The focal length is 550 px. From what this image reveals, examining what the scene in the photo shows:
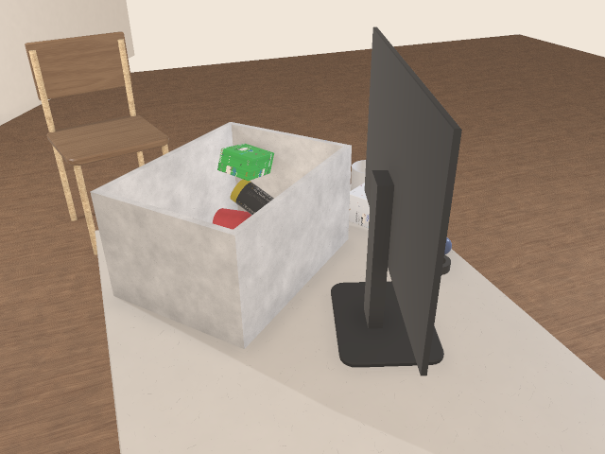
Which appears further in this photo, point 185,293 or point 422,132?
point 185,293

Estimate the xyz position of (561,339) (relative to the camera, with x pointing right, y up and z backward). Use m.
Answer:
(0.920, -0.397, -1.949)

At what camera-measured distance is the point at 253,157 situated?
3.626ft

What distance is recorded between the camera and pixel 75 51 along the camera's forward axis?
2.422 m

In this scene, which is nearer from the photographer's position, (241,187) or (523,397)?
(523,397)

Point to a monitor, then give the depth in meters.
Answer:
(400, 221), 0.776 meters

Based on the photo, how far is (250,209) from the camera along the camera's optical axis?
3.634 ft

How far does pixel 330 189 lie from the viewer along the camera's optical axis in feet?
3.486

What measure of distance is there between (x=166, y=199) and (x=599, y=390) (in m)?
0.819

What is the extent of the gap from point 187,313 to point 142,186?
25.5cm

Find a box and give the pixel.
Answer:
(245, 161)

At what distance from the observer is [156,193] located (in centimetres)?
105.8

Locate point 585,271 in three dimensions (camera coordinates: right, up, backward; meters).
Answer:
(1.187, -0.188, -2.305)

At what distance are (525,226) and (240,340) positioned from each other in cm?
209.7

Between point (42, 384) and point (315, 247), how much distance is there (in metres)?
1.224

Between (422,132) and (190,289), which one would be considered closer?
(422,132)

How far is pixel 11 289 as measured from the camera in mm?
2232

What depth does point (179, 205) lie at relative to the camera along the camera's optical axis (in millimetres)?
1126

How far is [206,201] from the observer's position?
1.206 m
